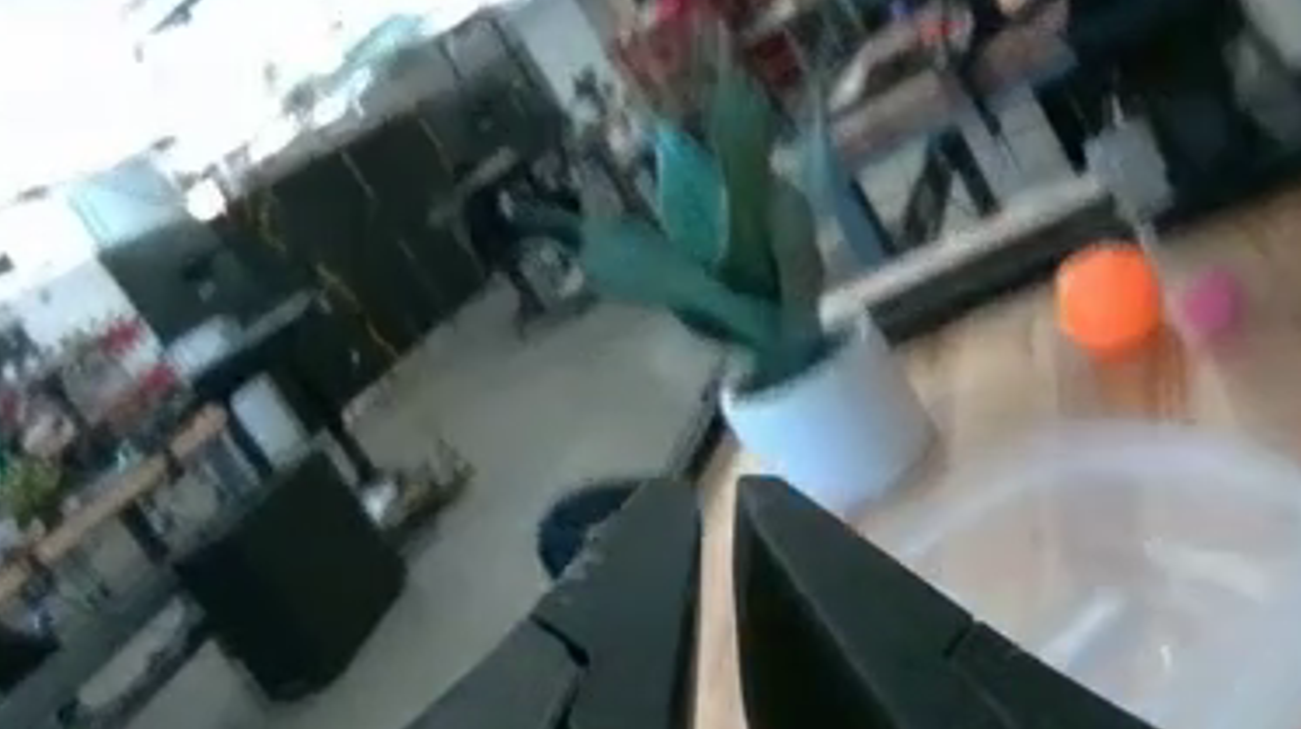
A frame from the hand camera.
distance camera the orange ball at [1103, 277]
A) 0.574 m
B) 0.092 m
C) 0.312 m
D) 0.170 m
A)
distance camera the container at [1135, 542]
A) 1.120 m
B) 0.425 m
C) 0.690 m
B)
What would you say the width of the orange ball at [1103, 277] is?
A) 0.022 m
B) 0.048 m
B)
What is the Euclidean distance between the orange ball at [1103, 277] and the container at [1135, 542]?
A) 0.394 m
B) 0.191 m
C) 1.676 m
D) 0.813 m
B)
